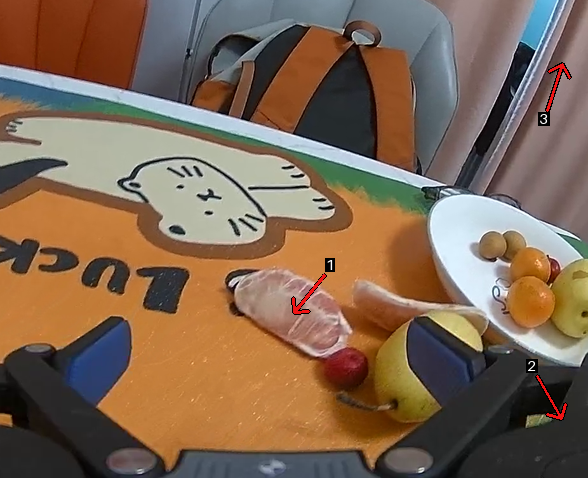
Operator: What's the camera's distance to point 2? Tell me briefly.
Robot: 6.7 centimetres.
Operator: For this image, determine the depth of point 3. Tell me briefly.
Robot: 138.2 centimetres from the camera.
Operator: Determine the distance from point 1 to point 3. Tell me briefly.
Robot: Best guess: 157.7 centimetres.
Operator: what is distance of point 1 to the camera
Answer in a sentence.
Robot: The depth is 29.2 centimetres.
